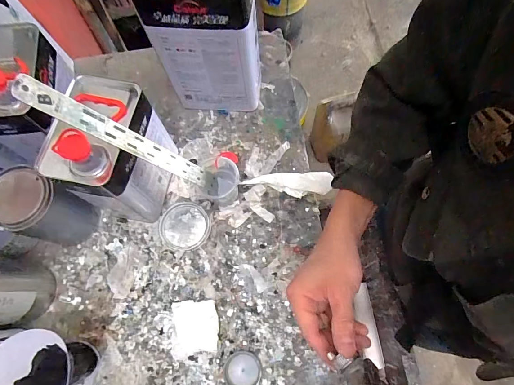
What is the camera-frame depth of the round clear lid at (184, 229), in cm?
58.9
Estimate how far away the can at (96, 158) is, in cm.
51.0
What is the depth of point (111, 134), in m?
0.447
